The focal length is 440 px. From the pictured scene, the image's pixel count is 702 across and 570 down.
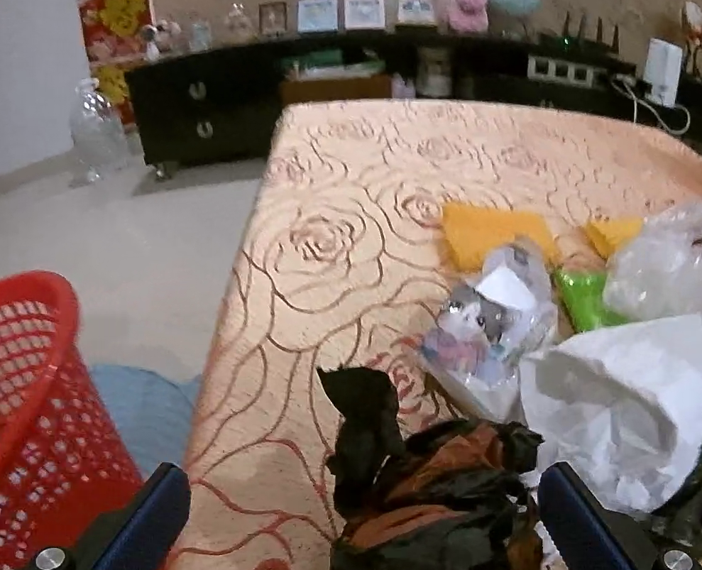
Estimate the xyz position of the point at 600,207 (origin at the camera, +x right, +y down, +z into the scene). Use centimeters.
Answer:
(23.4, -8.1, 36.5)

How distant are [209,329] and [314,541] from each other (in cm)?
76.2

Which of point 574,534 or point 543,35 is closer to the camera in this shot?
point 574,534

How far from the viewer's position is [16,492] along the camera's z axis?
109mm

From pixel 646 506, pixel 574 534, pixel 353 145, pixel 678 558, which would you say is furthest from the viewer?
pixel 353 145

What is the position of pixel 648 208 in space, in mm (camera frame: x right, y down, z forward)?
(302, -90, 372)

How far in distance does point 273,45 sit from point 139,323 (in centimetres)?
92.2

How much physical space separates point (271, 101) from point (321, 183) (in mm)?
1085

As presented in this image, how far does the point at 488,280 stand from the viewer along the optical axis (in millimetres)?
214

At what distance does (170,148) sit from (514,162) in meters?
1.282

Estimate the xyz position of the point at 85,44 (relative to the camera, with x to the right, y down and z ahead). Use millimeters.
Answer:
(-1141, -1099, 1448)

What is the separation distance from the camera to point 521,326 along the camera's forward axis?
7.86 inches

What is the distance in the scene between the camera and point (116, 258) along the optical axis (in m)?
1.107

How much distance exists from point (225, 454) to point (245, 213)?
1098 mm

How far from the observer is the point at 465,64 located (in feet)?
4.269

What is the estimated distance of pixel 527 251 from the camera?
211 mm

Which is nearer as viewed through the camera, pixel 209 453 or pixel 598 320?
pixel 209 453

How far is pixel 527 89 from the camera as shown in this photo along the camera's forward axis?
1.224m

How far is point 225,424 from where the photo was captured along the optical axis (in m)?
0.197

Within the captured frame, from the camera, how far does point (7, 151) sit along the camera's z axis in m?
1.719

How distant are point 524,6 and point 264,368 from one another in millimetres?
1520

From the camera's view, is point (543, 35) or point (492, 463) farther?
point (543, 35)

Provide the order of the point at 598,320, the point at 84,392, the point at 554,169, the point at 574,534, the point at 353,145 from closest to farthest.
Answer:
the point at 574,534 → the point at 84,392 → the point at 598,320 → the point at 554,169 → the point at 353,145
